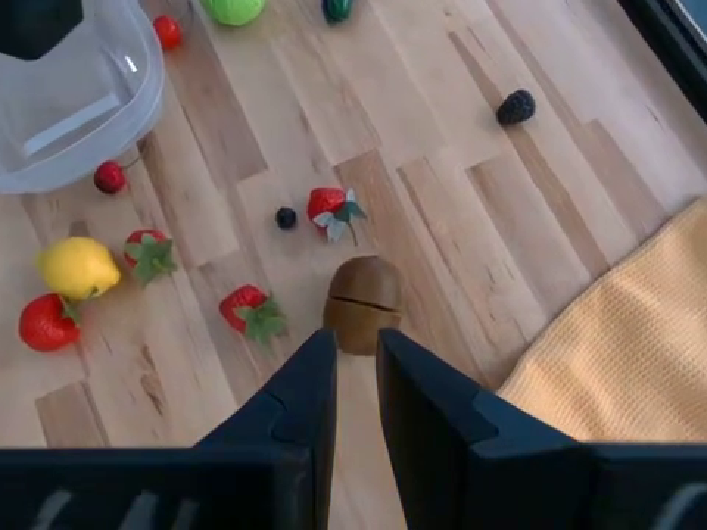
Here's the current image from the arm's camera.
How far does the camera sit from point (162,199), in inches? Leave out the unit.
14.0

From where this photo was taken, how far away is point (533,92), in inches? Leave out the unit.
15.5

How far from the camera would you say the brown kiwi at (363,290) is, in inches? Leave out the unit.
11.8

Is the distance from the camera to point (78,286) greater than the distance to point (164,30)?
No.

How far back from the lens is point (548,324), in inches? Leave out the unit.
13.7

is point (72,432) nearer to camera compared to point (449,502)
No.

How distant is point (162,199) from the brown kiwi at (363,290), in inches? Leave out the unit.
6.9

